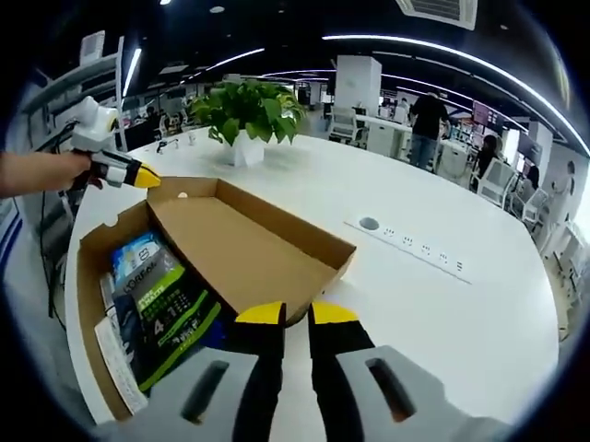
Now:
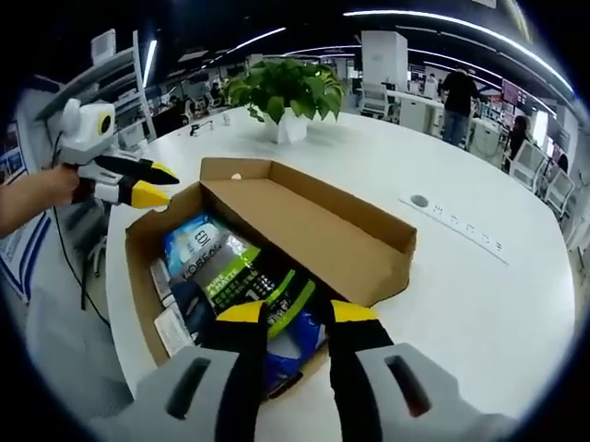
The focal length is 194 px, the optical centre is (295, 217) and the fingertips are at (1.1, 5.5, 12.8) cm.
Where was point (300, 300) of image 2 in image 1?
[207, 320]
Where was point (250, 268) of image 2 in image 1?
[174, 286]
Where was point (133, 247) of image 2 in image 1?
[84, 257]
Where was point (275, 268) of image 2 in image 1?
[192, 288]
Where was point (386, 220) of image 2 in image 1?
[325, 239]
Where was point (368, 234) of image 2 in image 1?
[305, 253]
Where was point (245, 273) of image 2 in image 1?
[170, 290]
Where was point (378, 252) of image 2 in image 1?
[312, 272]
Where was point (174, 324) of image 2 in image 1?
[109, 332]
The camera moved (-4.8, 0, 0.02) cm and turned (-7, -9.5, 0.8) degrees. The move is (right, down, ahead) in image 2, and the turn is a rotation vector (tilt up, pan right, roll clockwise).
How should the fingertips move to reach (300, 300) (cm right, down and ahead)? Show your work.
Match in image 1: (207, 320)
Lens distortion: too large to triangulate
Depth by eye ≈ 14.2 cm
Right of the camera ≈ 0.4 cm
Down from the camera ≈ 6.5 cm
From the fingertips = (right, down, depth) − fingertips = (0.4, 6.5, 14.2) − (1.1, 5.5, 12.8) = (-0.7, 1.0, 1.4) cm
If I closed now, would that point be between the fingertips? maybe
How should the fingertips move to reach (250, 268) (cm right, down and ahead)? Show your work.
Match in image 1: (174, 286)
Lens distortion: too large to triangulate
Depth by eye ≈ 18.4 cm
Right of the camera ≈ -4.5 cm
Down from the camera ≈ 5.0 cm
From the fingertips = (right, down, depth) − fingertips = (-4.5, 5.0, 18.4) − (1.1, 5.5, 12.8) = (-5.6, -0.5, 5.6) cm
If I closed now, would that point be between the fingertips? no
